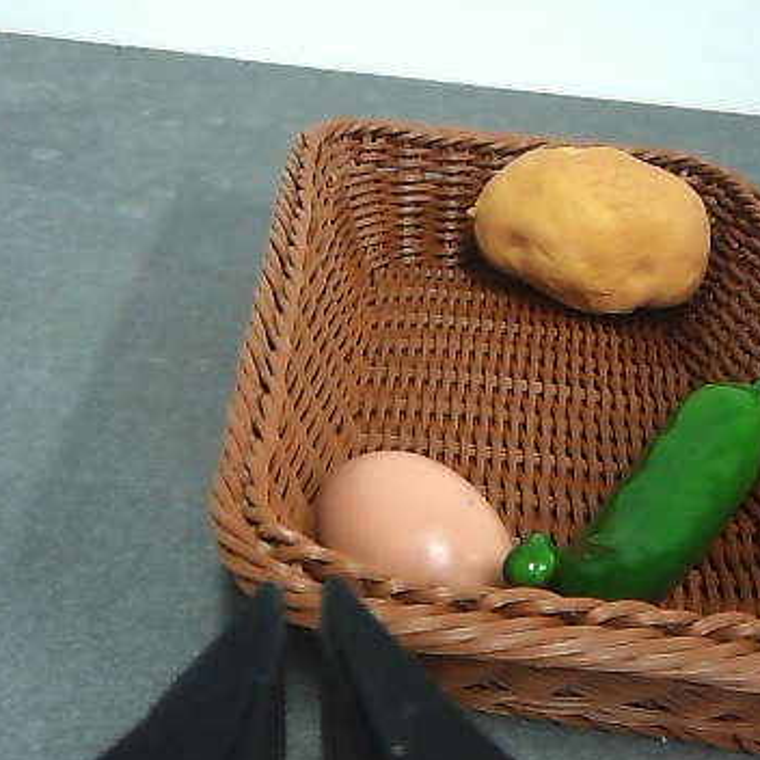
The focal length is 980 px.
Roughly how long would you say the orange-yellow fruit is in cm? Answer in a sentence.
Lengthwise, the orange-yellow fruit comes in at around 9.1 centimetres.
Which one is farther, camera-wise: the green pepper or the orange-yellow fruit? Answer in a sentence.
Out of the green pepper and the orange-yellow fruit, the one further from the camera is the orange-yellow fruit.
Camera-to-wicker basket range in cm? Answer in a sentence.
The wicker basket appears at a camera distance of 30.1 centimetres.
How much jaw opening does the orange-yellow fruit require in cm? Answer in a sentence.
The orange-yellow fruit is roughly 6.5 centimetres across.
